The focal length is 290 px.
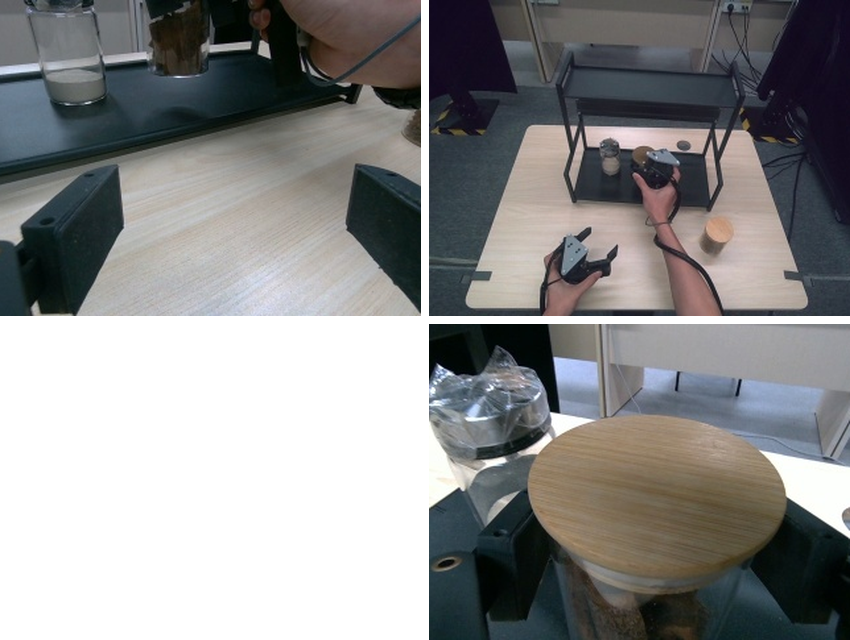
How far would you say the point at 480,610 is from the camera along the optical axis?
1.79 inches

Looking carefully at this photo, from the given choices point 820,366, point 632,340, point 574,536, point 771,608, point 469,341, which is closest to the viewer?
point 574,536

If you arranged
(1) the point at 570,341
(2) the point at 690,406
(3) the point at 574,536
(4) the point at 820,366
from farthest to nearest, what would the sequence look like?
1. (2) the point at 690,406
2. (1) the point at 570,341
3. (4) the point at 820,366
4. (3) the point at 574,536

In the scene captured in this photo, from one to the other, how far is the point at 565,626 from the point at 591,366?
101.72 inches

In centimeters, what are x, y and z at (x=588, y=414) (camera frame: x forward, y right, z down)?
(178.2, -32.1, -42.6)

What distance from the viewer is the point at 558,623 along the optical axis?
0.157 m

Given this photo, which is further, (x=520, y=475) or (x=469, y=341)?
(x=469, y=341)

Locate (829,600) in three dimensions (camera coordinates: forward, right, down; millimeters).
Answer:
(69, 44, 27)

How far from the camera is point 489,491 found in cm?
14.1

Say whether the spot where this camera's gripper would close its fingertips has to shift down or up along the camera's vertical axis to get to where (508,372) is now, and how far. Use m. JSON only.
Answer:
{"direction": "up", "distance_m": 0.062}

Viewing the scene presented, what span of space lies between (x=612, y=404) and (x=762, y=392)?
1.100 metres

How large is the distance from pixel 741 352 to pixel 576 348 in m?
0.845

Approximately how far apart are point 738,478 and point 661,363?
59.61 inches

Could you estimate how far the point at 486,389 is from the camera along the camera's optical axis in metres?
0.131

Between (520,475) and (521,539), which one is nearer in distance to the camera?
(521,539)

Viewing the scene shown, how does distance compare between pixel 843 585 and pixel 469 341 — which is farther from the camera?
pixel 469 341

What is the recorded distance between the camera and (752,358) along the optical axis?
1303 mm

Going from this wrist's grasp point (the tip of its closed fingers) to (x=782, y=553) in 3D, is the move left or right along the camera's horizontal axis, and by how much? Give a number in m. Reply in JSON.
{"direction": "right", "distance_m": 0.035}

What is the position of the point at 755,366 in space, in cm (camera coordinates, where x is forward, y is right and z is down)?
(131.8, 52.0, -51.7)

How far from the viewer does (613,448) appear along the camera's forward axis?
0.073m

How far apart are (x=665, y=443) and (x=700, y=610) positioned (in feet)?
0.134

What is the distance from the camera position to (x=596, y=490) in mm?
60

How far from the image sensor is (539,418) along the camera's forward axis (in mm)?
137

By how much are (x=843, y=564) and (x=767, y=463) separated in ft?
0.090

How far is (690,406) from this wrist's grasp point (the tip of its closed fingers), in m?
1.866

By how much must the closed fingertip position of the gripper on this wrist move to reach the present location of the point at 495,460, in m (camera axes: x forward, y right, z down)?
(0.016, -0.068, -0.017)

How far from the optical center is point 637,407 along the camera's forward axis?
185.6 centimetres
